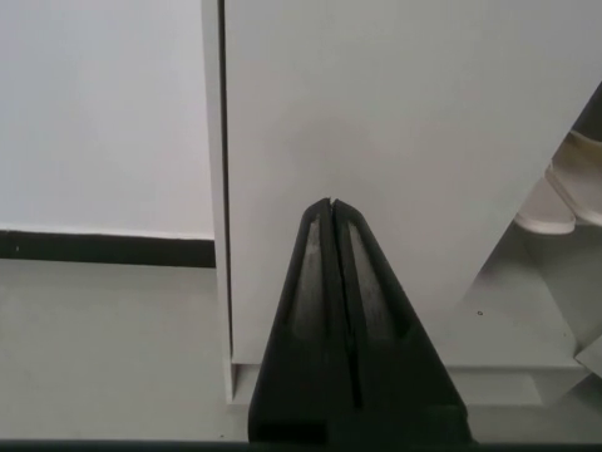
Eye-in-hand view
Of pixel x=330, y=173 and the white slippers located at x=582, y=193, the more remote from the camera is the white slippers located at x=582, y=193.
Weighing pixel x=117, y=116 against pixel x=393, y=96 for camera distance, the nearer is pixel x=393, y=96.
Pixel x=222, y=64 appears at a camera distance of 218 millimeters.
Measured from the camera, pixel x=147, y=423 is 534 millimeters away.
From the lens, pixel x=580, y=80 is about 242 millimeters away.
